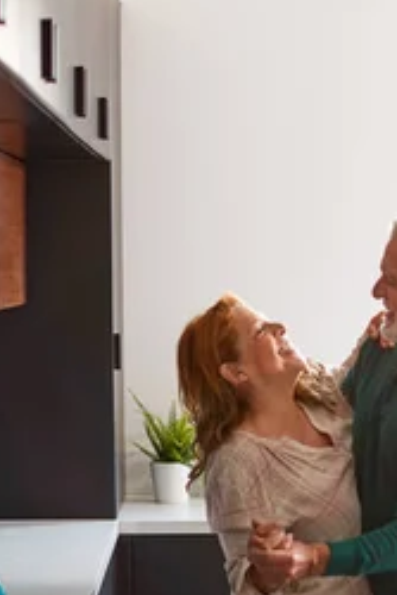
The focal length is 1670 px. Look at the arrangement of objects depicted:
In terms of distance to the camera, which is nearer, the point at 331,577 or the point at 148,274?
the point at 331,577

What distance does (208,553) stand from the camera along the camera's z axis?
171 inches

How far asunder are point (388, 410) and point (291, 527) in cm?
28

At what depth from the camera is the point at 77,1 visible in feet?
11.5

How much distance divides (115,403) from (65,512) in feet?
1.05

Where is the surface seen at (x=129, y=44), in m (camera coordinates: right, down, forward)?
(-0.20, -0.75, 4.98)

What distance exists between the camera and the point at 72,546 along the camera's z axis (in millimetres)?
3914

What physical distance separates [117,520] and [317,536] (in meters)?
1.40

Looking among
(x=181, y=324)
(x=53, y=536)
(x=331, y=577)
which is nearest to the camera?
(x=331, y=577)

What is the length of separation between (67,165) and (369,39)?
1.12m

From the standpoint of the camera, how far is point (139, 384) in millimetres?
4968

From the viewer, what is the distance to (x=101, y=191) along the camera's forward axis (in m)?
4.39

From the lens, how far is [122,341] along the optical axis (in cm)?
493

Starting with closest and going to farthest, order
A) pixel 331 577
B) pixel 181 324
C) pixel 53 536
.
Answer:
1. pixel 331 577
2. pixel 53 536
3. pixel 181 324

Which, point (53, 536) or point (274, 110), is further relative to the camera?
point (274, 110)

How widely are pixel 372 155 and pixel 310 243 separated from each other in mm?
320

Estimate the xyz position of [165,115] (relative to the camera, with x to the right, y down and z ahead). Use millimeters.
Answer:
(-99, -540, 4989)

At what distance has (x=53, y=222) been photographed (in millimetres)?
4408

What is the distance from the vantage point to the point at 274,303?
4992 millimetres

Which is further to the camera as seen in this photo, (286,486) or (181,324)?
(181,324)

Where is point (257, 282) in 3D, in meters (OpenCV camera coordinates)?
(0.18, -0.05, 5.00)

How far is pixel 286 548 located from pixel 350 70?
2.42 meters

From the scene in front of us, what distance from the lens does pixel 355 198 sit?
5.00 m
